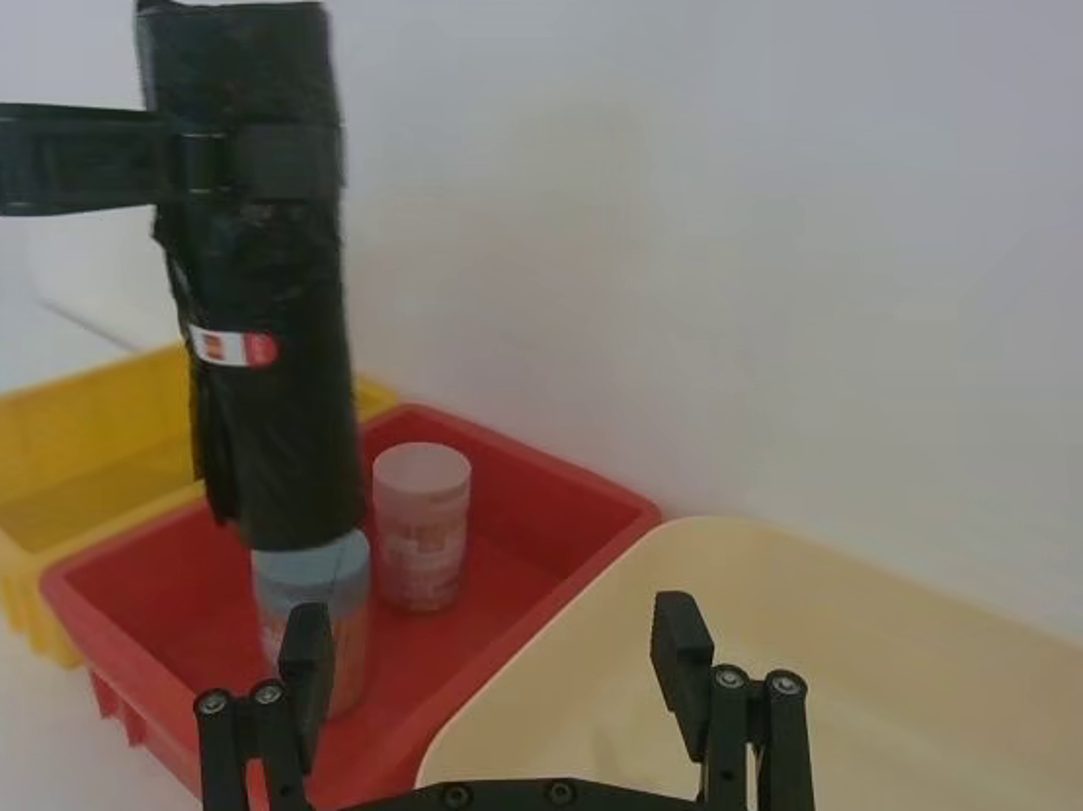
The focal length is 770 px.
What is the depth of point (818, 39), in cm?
29.2
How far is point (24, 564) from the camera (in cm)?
32.6
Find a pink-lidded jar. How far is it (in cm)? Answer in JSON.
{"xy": [422, 478], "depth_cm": 38.3}
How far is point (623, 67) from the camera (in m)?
0.344
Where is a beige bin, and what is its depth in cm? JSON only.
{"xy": [947, 706], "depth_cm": 34.4}
